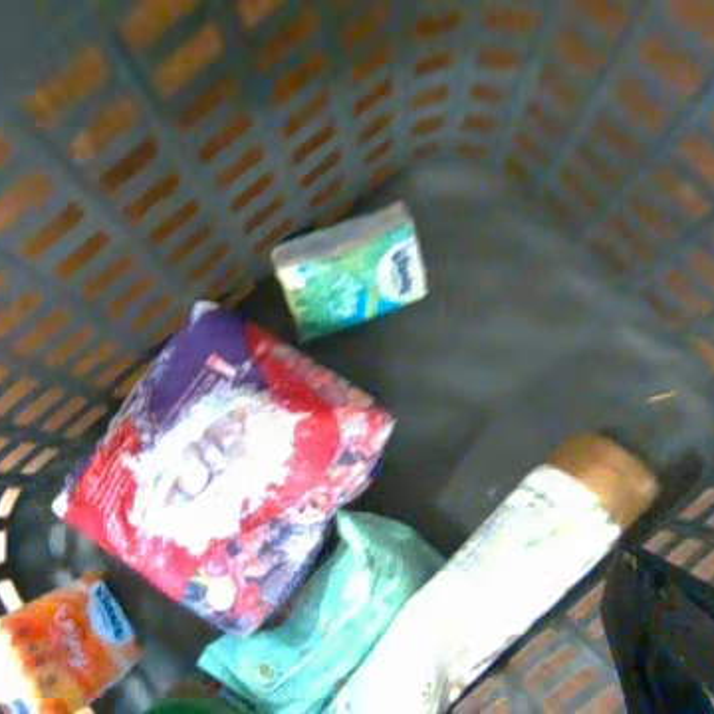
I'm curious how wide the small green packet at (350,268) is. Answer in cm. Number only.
5.3
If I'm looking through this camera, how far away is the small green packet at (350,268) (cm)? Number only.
33.7
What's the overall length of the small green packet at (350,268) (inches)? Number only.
3.0
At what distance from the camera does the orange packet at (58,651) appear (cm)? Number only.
30.1
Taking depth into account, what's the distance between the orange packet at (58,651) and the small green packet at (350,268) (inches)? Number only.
9.2
